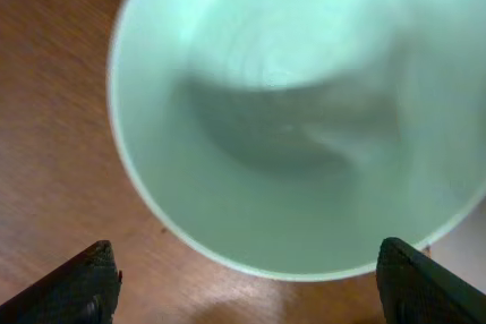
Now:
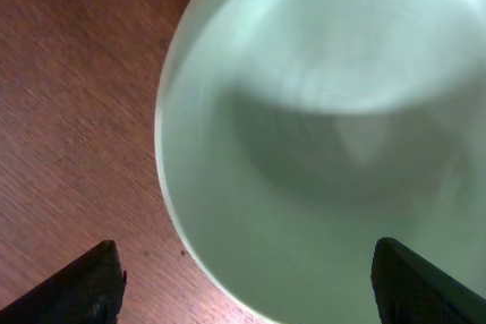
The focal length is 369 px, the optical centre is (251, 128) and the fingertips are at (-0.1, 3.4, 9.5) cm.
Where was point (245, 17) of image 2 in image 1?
[189, 14]
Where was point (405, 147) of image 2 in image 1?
[341, 112]
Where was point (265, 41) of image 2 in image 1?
[207, 32]
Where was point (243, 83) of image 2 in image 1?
[194, 71]
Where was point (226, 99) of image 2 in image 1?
[181, 88]
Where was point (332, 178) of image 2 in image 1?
[283, 146]
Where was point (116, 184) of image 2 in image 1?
[97, 174]
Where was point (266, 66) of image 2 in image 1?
[212, 53]
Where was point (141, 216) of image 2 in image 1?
[123, 202]
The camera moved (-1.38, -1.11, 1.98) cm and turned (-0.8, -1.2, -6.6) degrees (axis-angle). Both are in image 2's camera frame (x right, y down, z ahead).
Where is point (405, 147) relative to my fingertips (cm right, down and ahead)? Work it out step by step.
Same point in image 1: (341, 112)
Lens distortion: small
Corrected for the turn = (341, 112) rotated by (0.8, 1.2, 6.6) degrees = (351, 118)
Shift in x = 351 - 405 = -54 px
Pixels from centre = 351 - 251 = 100 px
Depth = (focal length × move right - pixels from centre × move ahead) / shift = (369 × (-1.38) - 100 × 1.98) / (-54) = (-509.22 - 198) / (-54) = -707.22 / (-54) = 13.1 cm
Right of the camera = (x - centre x) × depth / focal length = (405 - 251) × 13.1 / 369 = 5.5 cm
Down from the camera = (y - centre y) × depth / focal length = (147 - 128) × 13.1 / 369 = 0.7 cm
From the fingertips = (right, down, depth) - fingertips = (5.5, 0.7, 13.1) - (-0.1, 3.4, 9.5) = (5.6, -2.7, 3.6) cm
Between the fingers? no
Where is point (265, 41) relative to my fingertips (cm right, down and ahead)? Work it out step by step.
Same point in image 1: (207, 32)
Lens distortion: small
Corrected for the turn = (207, 32) rotated by (0.8, 1.2, 6.6) degrees = (226, 23)
Shift in x = 226 - 265 = -39 px
Pixels from centre = 226 - 251 = -25 px
Depth = (focal length × move right - pixels from centre × move ahead) / shift = (369 × (-1.38) - (-25) × 1.98) / (-39) = (-509.22 - (-49.5)) / (-39) = -459.72 / (-39) = 11.8 cm
Right of the camera = (x - centre x) × depth / focal length = (265 - 251) × 11.8 / 369 = 0.4 cm
Down from the camera = (y - centre y) × depth / focal length = (41 - 128) × 11.8 / 369 = -2.8 cm
From the fingertips = (right, down, depth) - fingertips = (0.4, -2.8, 11.8) - (-0.1, 3.4, 9.5) = (0.5, -6.2, 2.3) cm
Between the fingers? no
